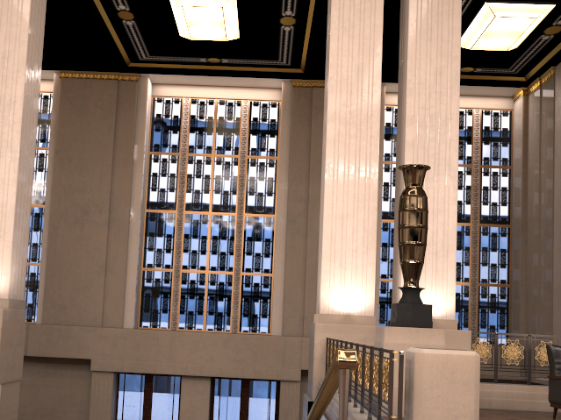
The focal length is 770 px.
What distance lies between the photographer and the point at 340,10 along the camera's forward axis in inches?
416

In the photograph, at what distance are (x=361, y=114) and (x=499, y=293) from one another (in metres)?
8.60

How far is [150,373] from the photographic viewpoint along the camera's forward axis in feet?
54.0

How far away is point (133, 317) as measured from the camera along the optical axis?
16577mm

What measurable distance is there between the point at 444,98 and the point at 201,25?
18.5 feet

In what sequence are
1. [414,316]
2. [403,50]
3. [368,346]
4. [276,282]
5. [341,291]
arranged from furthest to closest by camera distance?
1. [276,282]
2. [403,50]
3. [341,291]
4. [414,316]
5. [368,346]

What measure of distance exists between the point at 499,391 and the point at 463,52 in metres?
8.17

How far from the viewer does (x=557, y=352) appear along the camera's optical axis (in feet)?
29.4

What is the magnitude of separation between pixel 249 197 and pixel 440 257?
806 cm

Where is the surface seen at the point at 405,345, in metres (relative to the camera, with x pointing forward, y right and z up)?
(8.33, 1.34, -1.46)

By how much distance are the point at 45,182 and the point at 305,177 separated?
5971mm

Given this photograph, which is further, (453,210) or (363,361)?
(453,210)

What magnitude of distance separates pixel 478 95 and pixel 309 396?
405 inches

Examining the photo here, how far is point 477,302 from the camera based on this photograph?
17.4 m

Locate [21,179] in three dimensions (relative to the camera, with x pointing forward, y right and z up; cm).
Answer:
(1030, -349, 41)

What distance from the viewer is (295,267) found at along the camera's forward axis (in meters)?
16.8

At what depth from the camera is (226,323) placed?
17175 millimetres

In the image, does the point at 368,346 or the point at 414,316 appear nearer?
the point at 368,346

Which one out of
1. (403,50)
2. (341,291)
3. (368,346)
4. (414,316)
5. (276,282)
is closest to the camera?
(368,346)

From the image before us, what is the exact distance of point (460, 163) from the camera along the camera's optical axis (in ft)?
58.5

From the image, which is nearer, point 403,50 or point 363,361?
point 363,361

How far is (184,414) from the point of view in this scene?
1609cm

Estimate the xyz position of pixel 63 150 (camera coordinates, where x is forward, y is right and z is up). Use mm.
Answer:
(17004, -4806, 1320)
